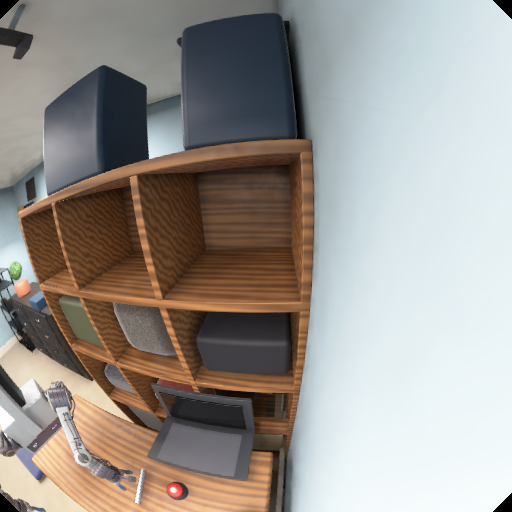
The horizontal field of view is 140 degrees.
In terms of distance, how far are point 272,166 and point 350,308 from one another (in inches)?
26.33

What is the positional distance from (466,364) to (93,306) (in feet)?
3.113

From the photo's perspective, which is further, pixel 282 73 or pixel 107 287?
pixel 107 287

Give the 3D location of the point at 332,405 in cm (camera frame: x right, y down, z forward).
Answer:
(10.3, 20.1, 21.9)

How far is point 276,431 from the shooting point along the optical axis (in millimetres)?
816

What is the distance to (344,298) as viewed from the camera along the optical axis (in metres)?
0.218

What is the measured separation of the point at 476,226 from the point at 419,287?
0.047m

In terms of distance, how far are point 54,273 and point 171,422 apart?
0.945m

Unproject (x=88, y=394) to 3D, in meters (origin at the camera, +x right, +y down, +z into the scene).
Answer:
(-1.804, 1.492, 1.390)

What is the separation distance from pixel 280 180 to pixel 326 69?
22.82 inches

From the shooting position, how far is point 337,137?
0.200 m

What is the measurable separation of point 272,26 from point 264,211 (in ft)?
2.125

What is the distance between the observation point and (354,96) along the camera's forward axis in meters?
0.129

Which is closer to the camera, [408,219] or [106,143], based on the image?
[408,219]

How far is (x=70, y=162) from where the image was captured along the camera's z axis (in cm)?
46.7

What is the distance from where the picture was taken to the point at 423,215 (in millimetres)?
78

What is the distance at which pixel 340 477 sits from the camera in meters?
0.123

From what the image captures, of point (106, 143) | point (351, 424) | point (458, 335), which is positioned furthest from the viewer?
point (106, 143)

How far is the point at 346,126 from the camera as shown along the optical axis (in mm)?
166

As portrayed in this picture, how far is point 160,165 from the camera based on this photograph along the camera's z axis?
15.55 inches

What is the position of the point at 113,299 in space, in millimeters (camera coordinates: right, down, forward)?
(-458, 140, 557)

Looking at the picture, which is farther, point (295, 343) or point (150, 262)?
point (295, 343)

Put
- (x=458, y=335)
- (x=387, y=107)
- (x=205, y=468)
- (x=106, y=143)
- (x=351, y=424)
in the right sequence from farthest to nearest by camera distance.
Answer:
(x=205, y=468) → (x=106, y=143) → (x=351, y=424) → (x=387, y=107) → (x=458, y=335)
